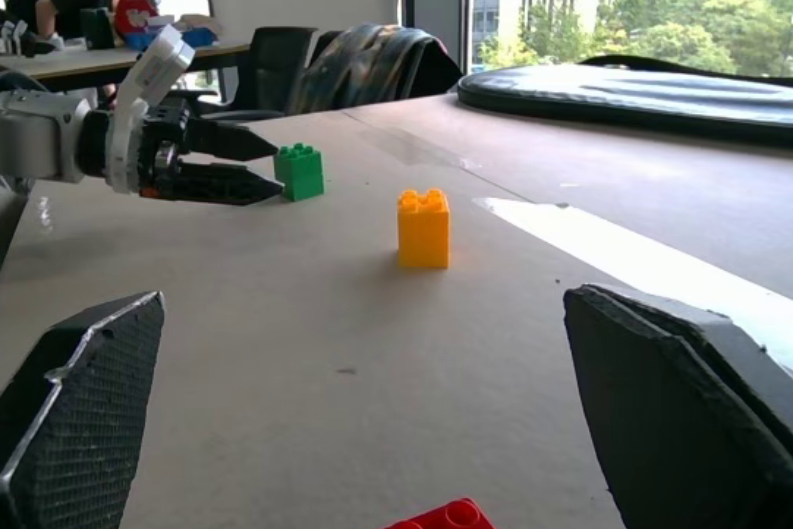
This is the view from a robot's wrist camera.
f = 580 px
(1) Scanning the image left to right, which of the yellow cube located at (x=421, y=214) or the green cube located at (x=298, y=163) would the arm reach last?
Solution: the yellow cube
(2) Is pulling the yellow cube located at (x=421, y=214) to the left in the photo a way to move it away from the green cube located at (x=298, y=163)?
Solution: no
